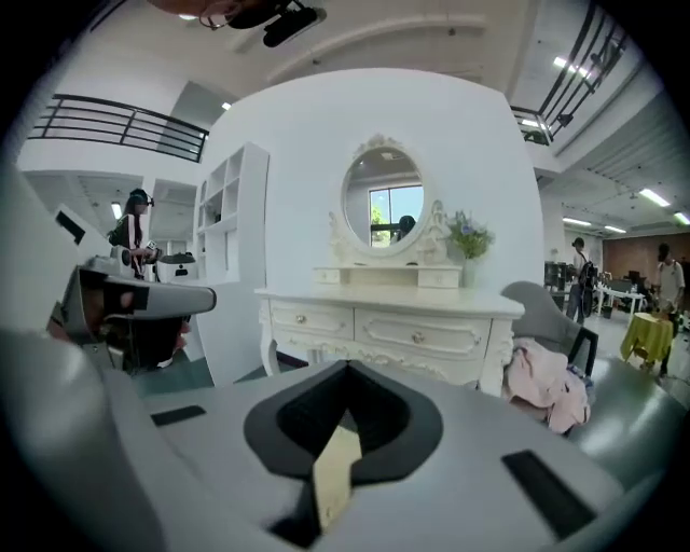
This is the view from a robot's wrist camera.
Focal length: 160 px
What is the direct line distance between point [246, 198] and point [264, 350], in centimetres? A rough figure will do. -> About 109 centimetres apart.
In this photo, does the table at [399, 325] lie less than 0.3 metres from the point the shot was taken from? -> no
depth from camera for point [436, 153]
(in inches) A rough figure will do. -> Maybe 26 inches.
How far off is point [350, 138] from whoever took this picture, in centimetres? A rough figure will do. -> 83 centimetres, roughly.
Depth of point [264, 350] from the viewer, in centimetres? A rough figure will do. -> I'd say 71 centimetres.
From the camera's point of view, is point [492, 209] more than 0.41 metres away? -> yes
